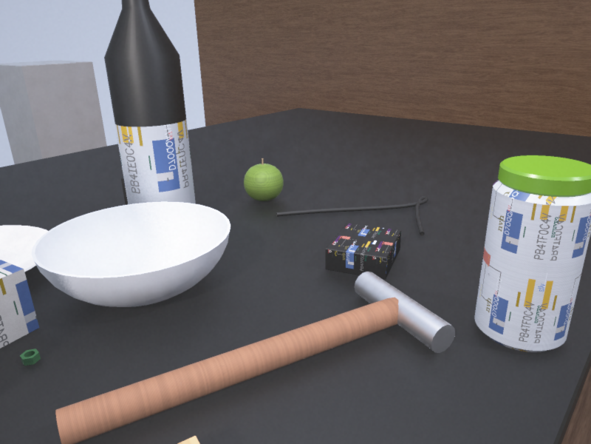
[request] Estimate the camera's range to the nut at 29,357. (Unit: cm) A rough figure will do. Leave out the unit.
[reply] 39
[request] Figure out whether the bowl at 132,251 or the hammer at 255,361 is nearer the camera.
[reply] hammer
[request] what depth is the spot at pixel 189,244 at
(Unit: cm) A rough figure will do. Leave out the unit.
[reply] 57
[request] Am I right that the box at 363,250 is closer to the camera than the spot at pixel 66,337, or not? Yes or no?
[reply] no
